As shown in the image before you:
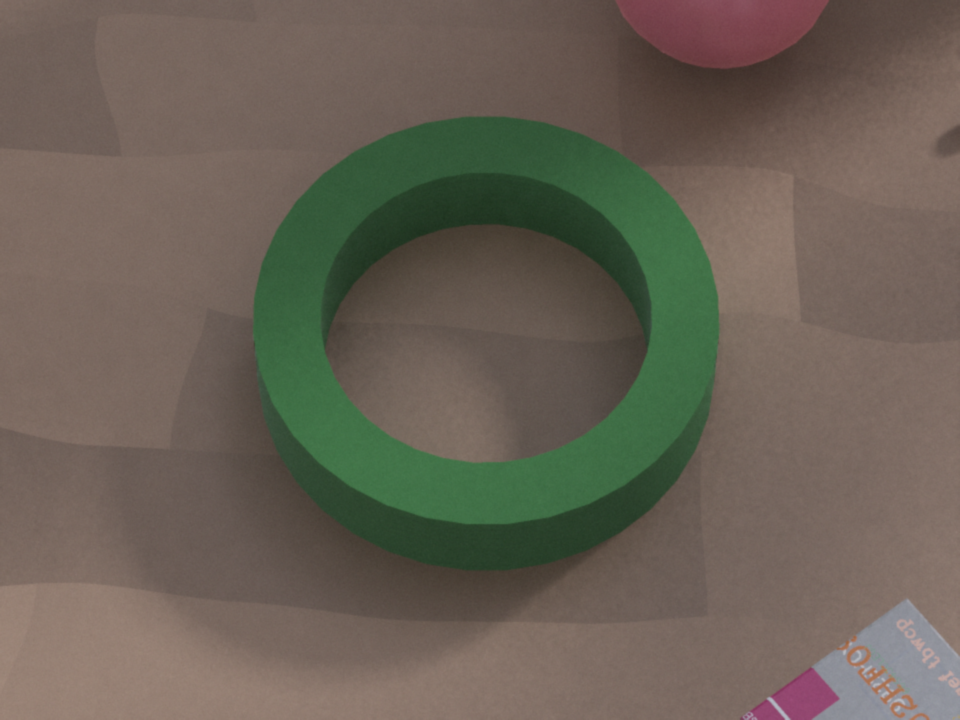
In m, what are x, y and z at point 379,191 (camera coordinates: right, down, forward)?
(-0.023, -0.039, 0.974)

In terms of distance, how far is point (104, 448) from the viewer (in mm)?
969

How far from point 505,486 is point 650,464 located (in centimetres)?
3.3

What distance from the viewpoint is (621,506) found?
94.7 cm

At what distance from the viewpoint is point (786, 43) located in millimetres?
995

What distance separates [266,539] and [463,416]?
5.5cm

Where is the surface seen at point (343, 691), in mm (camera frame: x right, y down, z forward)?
(-31, 74, 940)

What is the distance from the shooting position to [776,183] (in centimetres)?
100.3

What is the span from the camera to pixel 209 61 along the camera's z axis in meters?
1.020

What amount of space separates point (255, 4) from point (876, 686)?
0.247 metres

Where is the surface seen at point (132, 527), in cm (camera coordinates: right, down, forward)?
(-8.0, 3.8, 95.9)

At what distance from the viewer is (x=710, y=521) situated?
96.0 cm

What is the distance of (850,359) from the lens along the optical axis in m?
0.980

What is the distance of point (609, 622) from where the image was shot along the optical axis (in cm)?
94.8

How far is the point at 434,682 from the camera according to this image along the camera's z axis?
37.05 inches

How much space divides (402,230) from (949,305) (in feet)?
0.427

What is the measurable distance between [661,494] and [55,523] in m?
0.139

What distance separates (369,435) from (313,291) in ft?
0.130
